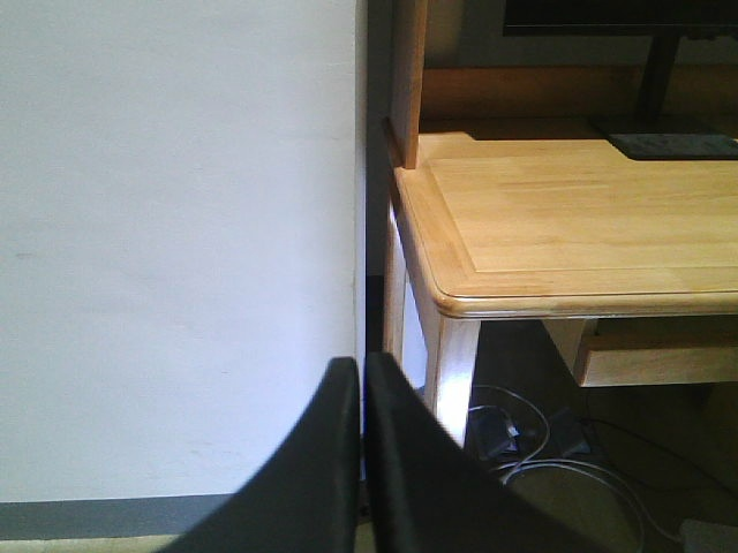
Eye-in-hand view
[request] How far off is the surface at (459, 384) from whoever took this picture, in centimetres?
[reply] Around 55.9 centimetres
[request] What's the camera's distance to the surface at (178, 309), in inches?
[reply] Around 32.3 inches
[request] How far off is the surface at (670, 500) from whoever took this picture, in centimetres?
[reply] Around 117.9 centimetres
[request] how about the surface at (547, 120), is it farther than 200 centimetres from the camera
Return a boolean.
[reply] False
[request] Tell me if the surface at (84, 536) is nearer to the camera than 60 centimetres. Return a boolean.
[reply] False
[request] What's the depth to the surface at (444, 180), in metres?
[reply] Around 0.709 metres
